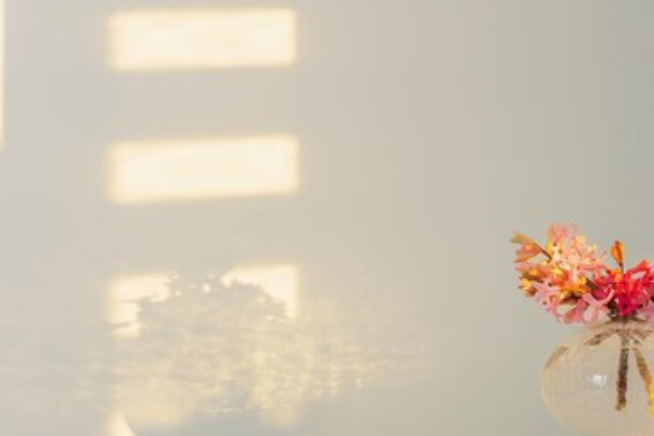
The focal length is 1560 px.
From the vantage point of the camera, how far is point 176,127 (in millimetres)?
2877

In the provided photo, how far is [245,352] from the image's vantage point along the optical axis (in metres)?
2.90

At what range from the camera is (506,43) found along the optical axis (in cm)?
310

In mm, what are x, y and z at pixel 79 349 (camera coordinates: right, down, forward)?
(-444, 236, 2801)

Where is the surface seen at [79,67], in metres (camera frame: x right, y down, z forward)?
(-0.45, -0.27, 2.83)

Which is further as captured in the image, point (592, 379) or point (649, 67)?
point (649, 67)

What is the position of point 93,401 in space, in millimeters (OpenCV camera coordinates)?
(-418, 328, 2803)

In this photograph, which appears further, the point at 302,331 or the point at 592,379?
the point at 302,331

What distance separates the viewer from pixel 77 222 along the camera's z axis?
281 cm

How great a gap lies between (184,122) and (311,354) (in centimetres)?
50

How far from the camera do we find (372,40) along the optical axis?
9.86 ft

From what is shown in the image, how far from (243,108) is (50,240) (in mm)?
436

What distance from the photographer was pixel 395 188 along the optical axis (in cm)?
301

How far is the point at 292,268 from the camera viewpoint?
2.94 meters

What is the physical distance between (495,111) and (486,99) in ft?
0.10

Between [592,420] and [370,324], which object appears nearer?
[592,420]

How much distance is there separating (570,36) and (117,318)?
108 cm

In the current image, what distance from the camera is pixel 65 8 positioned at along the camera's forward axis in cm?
282

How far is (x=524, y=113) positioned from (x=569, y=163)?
5.4 inches

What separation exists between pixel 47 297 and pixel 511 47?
104 centimetres

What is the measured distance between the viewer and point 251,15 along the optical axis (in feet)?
9.62
